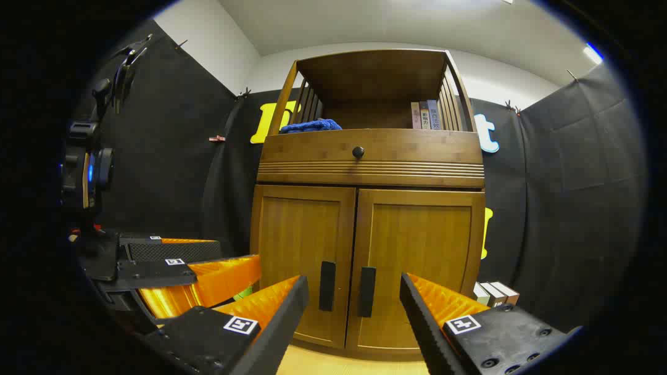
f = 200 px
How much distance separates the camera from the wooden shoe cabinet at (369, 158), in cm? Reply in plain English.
The camera is 42.7 cm from the wooden shoe cabinet at (369, 158).

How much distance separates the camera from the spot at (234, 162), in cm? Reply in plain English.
The camera is 105.6 cm from the spot at (234, 162).

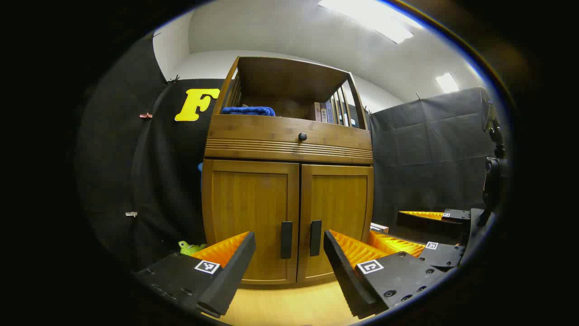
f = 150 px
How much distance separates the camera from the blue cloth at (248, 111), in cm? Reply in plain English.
The camera is 43.3 cm from the blue cloth at (248, 111).

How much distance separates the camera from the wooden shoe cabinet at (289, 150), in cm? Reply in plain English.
The camera is 42.8 cm from the wooden shoe cabinet at (289, 150).

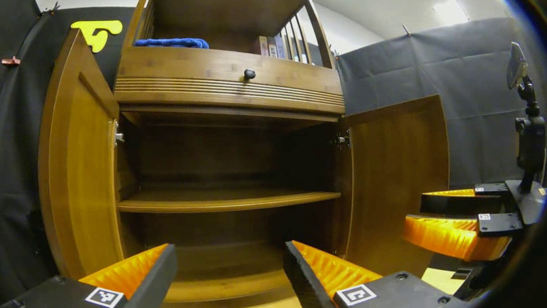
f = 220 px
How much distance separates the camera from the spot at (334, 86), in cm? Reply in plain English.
The camera is 56.9 cm from the spot at (334, 86).

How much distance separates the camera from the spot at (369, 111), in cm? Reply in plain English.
The camera is 49.5 cm from the spot at (369, 111).

